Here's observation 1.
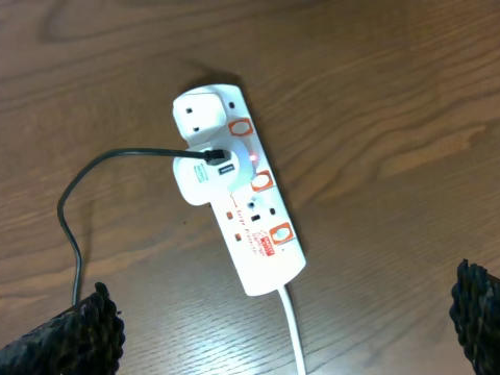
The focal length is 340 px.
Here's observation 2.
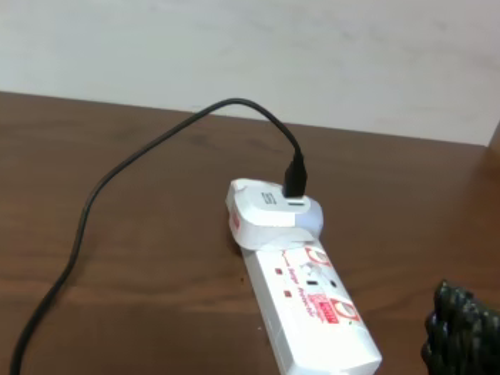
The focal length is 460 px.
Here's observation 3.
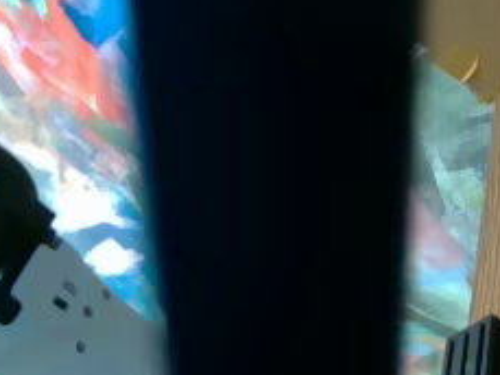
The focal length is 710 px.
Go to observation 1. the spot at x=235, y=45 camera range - 34.7cm
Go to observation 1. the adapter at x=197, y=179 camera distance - 29.4cm
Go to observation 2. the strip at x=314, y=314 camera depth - 30.5cm
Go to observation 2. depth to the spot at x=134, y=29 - 54.4cm
